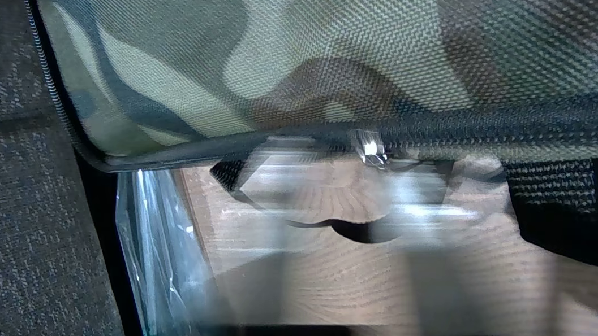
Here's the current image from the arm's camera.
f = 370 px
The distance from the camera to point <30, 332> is 452 millimeters.
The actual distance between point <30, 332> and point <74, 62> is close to 432 millimeters.
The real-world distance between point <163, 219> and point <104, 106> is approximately 399 millimeters.
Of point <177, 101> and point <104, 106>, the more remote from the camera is point <104, 106>.
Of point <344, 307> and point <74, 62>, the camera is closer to point <74, 62>.
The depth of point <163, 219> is 505 millimeters.
